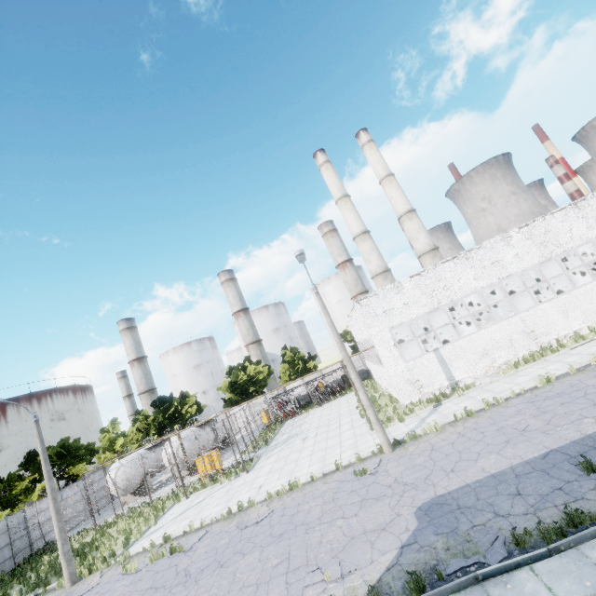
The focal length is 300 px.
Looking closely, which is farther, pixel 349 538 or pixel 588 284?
pixel 588 284

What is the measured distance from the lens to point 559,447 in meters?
9.19

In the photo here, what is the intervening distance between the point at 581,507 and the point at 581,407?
563cm

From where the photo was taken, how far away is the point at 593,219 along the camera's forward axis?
19906mm

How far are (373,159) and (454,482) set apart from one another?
4297cm

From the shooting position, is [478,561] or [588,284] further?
[588,284]

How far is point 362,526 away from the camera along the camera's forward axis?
957cm

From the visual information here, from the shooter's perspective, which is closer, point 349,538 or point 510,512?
point 510,512

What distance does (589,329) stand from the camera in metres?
18.8

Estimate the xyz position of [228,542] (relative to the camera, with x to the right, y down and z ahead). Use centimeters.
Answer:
(-289, 1019, 1242)

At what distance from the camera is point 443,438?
13234mm

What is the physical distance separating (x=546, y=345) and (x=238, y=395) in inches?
1487

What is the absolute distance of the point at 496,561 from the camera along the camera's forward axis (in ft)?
20.8

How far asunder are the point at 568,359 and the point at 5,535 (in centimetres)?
4144

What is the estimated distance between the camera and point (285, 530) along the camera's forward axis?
11.4 meters

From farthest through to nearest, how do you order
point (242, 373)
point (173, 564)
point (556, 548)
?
1. point (242, 373)
2. point (173, 564)
3. point (556, 548)

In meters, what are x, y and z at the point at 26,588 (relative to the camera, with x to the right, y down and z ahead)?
(-15.23, 16.27, 16.72)

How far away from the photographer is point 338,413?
2730 cm

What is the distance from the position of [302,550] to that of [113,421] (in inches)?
1649

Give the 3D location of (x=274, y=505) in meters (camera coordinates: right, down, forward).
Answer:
(-1.12, 9.77, 14.05)

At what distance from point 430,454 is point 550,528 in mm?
5799

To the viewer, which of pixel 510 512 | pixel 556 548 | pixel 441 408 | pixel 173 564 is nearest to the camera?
pixel 556 548

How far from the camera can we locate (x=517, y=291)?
26.0 meters
